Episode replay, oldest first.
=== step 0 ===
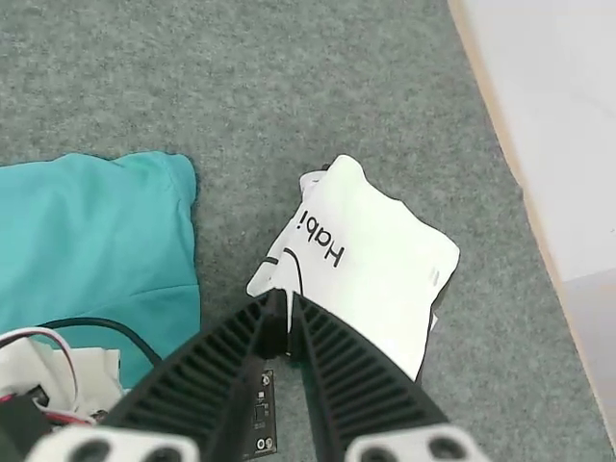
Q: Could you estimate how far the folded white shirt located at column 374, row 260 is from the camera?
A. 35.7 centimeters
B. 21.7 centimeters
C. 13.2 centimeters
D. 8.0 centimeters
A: A. 35.7 centimeters
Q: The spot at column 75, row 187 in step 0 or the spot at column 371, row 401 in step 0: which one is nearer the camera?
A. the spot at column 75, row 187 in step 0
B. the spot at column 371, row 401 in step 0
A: B. the spot at column 371, row 401 in step 0
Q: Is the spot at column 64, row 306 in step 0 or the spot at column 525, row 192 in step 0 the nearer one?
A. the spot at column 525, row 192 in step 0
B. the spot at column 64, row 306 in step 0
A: B. the spot at column 64, row 306 in step 0
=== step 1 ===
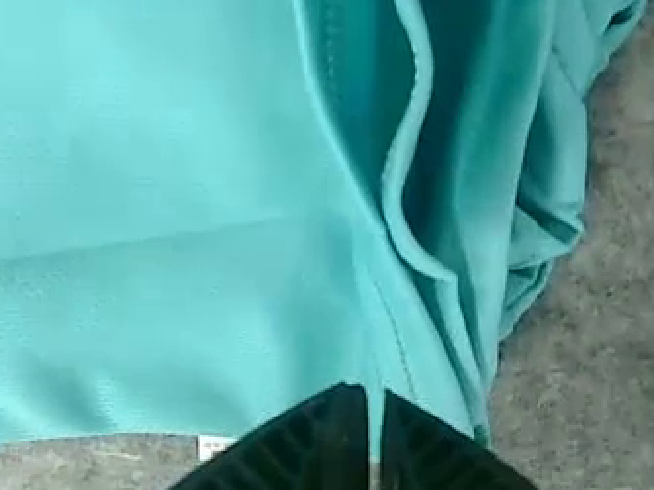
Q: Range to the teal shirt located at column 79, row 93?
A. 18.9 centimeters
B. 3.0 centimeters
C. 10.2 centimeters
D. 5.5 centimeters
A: A. 18.9 centimeters
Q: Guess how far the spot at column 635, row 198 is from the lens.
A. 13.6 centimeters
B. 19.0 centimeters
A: B. 19.0 centimeters
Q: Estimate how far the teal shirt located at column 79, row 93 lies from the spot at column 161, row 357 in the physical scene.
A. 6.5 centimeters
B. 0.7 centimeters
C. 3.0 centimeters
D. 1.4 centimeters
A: A. 6.5 centimeters
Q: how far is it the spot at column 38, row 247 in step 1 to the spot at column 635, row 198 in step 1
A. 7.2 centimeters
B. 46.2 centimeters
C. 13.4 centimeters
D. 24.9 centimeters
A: C. 13.4 centimeters
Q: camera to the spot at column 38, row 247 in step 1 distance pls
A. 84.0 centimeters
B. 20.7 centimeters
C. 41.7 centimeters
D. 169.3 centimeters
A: B. 20.7 centimeters
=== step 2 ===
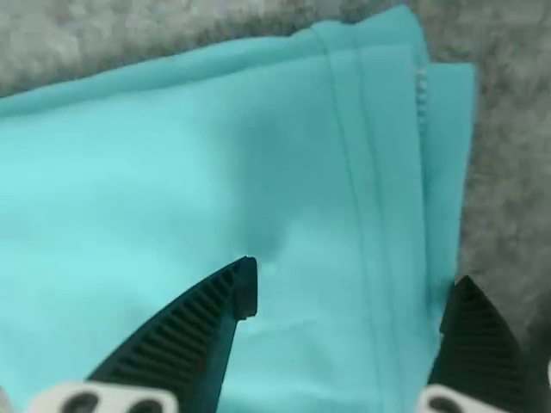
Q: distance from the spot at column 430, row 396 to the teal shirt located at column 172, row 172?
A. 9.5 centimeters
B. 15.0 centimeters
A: A. 9.5 centimeters
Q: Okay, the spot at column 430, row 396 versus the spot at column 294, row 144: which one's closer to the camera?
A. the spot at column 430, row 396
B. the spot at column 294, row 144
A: A. the spot at column 430, row 396
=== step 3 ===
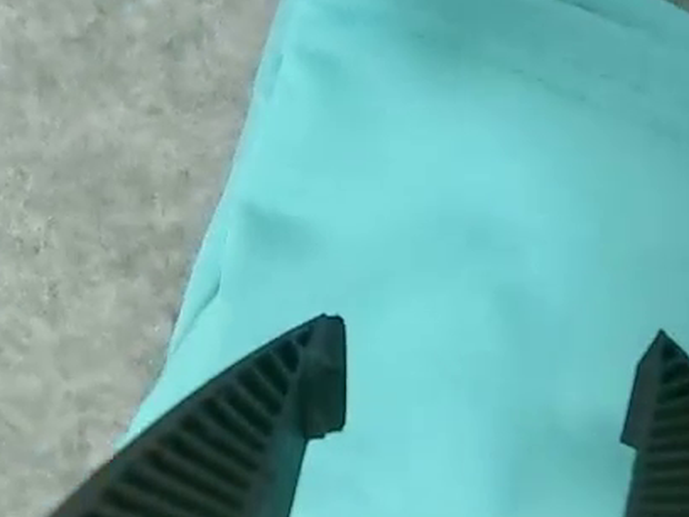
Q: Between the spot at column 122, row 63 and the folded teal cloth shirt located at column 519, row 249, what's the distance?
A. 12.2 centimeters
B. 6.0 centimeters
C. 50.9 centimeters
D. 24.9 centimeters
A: A. 12.2 centimeters
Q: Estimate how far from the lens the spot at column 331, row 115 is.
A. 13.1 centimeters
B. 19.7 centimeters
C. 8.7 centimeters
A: B. 19.7 centimeters
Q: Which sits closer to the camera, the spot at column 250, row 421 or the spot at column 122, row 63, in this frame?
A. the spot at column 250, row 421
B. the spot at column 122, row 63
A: A. the spot at column 250, row 421
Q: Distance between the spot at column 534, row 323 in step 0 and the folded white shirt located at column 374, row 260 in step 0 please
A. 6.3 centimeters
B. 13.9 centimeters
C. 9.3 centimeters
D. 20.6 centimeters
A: D. 20.6 centimeters
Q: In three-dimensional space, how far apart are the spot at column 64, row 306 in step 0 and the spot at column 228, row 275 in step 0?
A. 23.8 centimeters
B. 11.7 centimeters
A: B. 11.7 centimeters
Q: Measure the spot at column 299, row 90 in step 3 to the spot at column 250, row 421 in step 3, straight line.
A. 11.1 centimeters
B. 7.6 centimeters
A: A. 11.1 centimeters
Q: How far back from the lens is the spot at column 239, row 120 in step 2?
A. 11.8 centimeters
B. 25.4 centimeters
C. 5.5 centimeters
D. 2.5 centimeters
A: A. 11.8 centimeters
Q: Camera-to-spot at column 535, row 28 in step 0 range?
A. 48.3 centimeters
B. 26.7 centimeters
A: A. 48.3 centimeters
